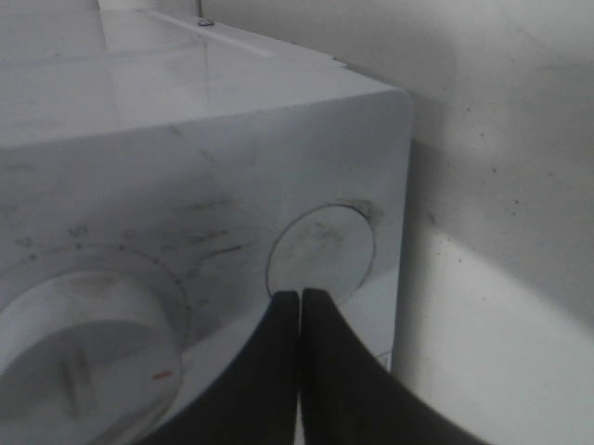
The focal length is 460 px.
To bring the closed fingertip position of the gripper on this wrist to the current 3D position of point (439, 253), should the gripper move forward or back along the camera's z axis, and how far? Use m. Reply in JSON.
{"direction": "forward", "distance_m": 0.033}

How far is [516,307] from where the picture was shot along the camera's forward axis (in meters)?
0.13

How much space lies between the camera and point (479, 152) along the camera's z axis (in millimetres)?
130

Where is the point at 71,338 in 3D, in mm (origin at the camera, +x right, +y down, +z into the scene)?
(-41, 25, 86)

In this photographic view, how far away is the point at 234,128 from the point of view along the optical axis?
10.2 cm

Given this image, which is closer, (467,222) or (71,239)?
(71,239)

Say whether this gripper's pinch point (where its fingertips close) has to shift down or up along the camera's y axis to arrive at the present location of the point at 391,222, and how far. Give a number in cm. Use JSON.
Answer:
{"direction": "up", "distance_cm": 2.6}

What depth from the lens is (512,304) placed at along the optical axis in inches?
5.15

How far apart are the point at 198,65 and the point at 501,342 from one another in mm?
125

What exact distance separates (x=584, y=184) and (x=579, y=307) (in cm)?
3.0

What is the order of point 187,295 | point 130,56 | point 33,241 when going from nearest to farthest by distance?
point 33,241 → point 187,295 → point 130,56

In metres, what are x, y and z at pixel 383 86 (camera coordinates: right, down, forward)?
(0.023, -0.031, 0.121)

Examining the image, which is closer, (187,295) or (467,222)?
(187,295)

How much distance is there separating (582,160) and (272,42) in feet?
0.41

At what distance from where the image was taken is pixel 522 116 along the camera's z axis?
0.12 meters

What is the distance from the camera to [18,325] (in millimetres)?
87

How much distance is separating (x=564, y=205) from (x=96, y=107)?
0.361ft

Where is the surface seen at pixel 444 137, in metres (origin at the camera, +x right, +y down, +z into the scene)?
(0.044, -0.020, 0.140)

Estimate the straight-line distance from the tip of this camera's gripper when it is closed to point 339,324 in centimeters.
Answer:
2.5

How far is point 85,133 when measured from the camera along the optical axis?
0.09m

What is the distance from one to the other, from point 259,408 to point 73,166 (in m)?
0.06

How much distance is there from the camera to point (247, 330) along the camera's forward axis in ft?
0.41

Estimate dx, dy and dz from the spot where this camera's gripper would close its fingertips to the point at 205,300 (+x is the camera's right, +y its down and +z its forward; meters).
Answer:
(-0.023, -0.007, -0.005)

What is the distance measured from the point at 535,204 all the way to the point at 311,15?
12.2cm

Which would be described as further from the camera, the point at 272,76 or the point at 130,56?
the point at 130,56

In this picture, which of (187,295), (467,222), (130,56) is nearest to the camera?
(187,295)

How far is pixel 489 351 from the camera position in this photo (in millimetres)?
143
